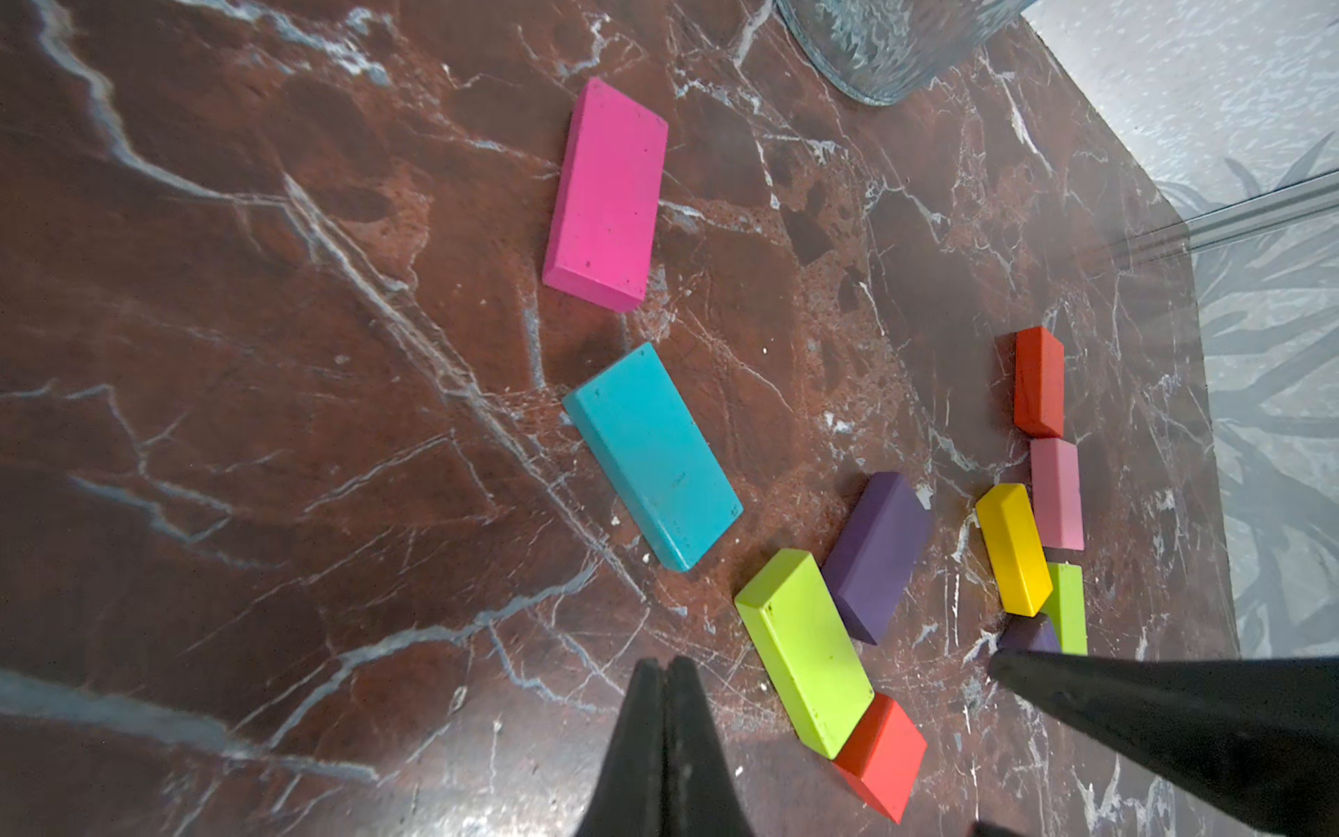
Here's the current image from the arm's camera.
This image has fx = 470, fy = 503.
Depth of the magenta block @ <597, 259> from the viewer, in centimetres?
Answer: About 13.6 centimetres from the camera.
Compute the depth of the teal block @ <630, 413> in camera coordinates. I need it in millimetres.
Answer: It's about 136 millimetres away.
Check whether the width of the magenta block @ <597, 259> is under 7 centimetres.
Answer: yes
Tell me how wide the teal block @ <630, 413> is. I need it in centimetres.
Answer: Around 3.1 centimetres across.
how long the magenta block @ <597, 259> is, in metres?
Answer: Somewhere around 0.062 metres.
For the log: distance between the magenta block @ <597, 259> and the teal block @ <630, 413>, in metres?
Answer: 0.043 metres or so.
